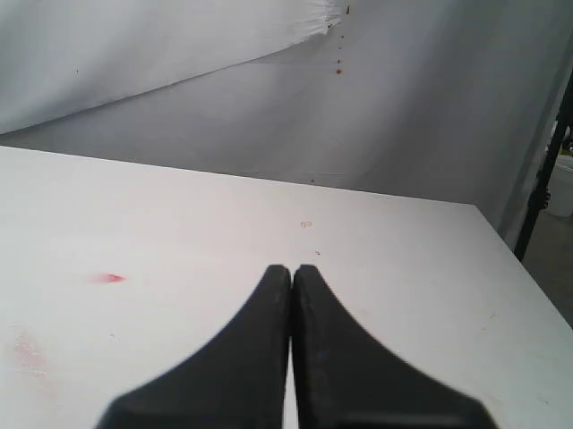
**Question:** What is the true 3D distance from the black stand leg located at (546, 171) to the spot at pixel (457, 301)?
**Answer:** ~0.480 m.

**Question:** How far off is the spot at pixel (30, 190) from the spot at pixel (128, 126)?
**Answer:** ~0.252 m.

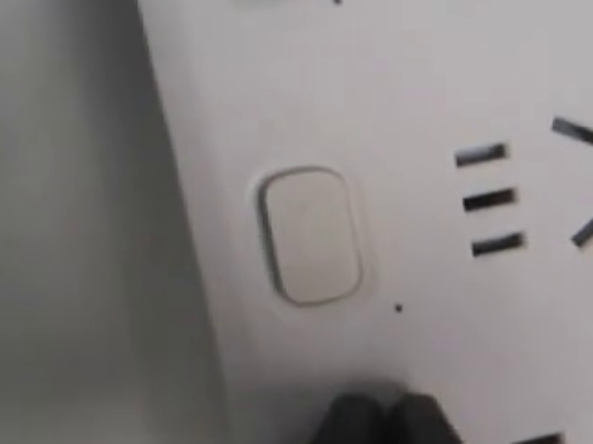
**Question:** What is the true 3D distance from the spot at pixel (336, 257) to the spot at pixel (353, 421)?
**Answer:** ~0.022 m.

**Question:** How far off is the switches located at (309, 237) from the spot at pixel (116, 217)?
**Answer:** ~0.031 m.

